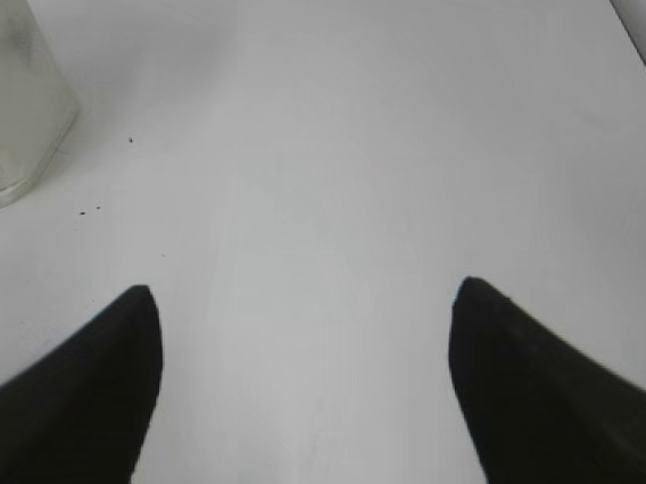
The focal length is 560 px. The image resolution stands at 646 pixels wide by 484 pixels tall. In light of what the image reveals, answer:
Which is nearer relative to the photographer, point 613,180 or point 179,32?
point 613,180

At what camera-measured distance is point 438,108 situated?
0.461 meters

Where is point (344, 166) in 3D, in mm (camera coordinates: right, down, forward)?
(16, -59, 430)

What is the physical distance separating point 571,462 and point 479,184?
0.359 m

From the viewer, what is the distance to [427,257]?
0.384 metres

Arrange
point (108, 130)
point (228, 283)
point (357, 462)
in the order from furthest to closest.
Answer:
point (108, 130) → point (228, 283) → point (357, 462)

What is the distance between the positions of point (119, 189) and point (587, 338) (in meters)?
0.341

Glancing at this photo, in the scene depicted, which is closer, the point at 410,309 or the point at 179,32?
the point at 410,309

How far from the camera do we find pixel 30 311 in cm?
37.2

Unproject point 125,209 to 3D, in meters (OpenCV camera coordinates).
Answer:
(-0.148, -0.024, 0.416)

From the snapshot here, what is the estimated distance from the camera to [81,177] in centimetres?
43.4

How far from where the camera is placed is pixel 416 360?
13.57 inches

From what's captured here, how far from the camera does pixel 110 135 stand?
45.7cm

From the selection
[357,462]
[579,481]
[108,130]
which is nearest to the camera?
[579,481]

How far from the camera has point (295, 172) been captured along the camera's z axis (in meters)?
0.429

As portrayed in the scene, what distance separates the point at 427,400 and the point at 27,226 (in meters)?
0.306

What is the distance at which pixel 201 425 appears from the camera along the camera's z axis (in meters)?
0.329

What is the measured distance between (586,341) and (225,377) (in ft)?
0.721

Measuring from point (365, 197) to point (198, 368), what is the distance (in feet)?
0.553

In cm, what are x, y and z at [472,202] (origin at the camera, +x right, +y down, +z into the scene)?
(10.9, -2.9, 40.7)

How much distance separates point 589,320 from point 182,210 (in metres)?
0.285

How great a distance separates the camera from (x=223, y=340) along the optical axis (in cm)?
35.7

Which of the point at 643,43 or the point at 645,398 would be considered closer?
the point at 645,398
